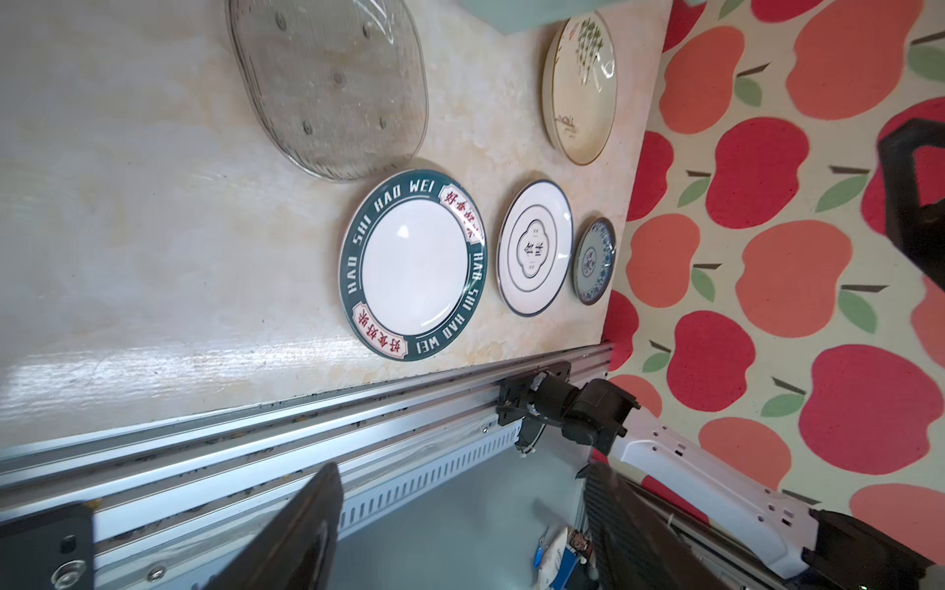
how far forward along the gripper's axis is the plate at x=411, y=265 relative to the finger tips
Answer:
26.1 cm
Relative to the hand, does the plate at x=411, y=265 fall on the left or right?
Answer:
left
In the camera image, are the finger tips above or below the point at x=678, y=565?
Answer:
above
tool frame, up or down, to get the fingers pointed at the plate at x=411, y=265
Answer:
down
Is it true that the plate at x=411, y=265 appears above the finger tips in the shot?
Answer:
yes
